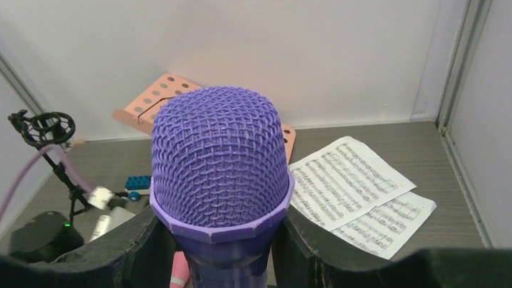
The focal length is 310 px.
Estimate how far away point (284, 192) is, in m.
0.107
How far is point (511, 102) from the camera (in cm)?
49.9
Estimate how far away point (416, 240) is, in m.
0.558
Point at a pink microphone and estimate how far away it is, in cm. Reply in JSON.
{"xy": [179, 277], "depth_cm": 58.1}
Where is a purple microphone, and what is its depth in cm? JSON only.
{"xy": [223, 183], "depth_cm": 9.4}
